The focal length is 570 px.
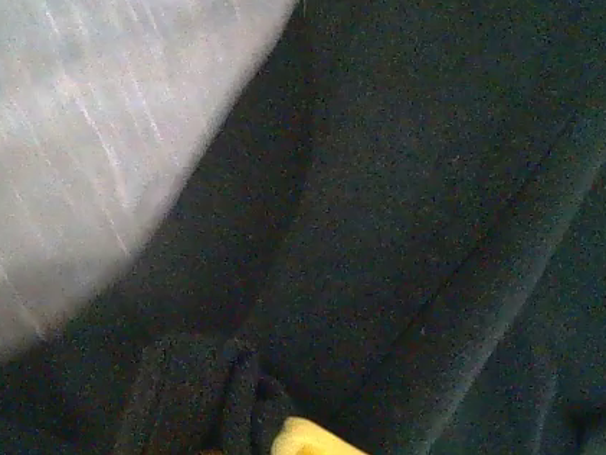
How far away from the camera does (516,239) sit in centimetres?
20.0

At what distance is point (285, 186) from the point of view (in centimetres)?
20.7

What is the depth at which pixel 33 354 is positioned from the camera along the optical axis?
0.200 m

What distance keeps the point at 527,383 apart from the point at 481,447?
0.030 metres

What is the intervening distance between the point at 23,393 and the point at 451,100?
0.189m

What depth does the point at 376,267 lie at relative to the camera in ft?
0.649

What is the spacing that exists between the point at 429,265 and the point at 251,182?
0.227 feet

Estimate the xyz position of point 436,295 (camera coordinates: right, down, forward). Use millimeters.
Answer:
(45, 23, 197)

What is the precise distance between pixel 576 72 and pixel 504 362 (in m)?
0.107

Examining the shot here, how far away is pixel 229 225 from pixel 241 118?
0.038m

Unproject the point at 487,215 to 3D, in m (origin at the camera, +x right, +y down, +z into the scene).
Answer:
(0.063, -0.004, 0.202)

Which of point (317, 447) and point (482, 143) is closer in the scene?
point (317, 447)

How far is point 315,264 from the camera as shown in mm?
197

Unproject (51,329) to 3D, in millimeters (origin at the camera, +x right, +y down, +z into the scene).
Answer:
(-93, 37, 200)

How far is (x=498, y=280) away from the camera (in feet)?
0.646

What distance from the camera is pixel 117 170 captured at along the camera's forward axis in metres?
0.199

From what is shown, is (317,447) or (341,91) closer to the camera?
(317,447)

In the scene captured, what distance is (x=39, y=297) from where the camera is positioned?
19.9 cm

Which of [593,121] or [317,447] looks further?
[593,121]

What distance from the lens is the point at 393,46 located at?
0.205 meters

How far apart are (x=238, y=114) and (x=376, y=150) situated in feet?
0.165
